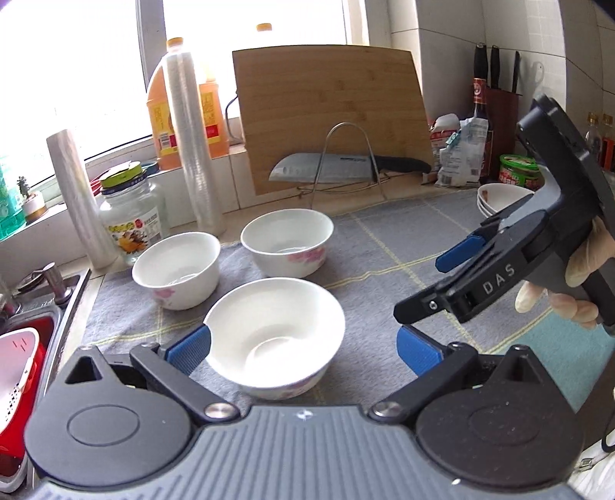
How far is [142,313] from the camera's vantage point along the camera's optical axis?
0.299 metres

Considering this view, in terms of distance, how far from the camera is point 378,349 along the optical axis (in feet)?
0.799

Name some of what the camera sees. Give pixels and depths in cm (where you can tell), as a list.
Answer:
- wire rack [323,163]
- leaning cutting board [331,112]: 42.9 cm

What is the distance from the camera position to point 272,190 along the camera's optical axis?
0.438 meters

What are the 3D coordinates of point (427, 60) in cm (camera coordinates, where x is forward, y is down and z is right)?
(48.2, -43.6, 27.2)

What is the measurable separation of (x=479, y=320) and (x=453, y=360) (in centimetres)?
21.7

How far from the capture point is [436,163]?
0.535 meters

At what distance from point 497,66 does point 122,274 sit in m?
0.906

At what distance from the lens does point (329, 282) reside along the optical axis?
0.326 metres

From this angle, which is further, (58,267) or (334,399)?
(58,267)

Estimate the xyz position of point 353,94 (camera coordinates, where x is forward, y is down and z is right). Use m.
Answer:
(0.432, -0.281, 0.084)

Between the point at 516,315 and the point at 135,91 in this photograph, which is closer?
the point at 516,315

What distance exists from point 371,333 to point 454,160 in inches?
17.35

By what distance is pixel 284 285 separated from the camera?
25.4 cm

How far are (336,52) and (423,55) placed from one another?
0.232 meters

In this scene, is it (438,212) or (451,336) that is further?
(438,212)

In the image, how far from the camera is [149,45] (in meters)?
0.383

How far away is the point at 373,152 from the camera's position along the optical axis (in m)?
0.464
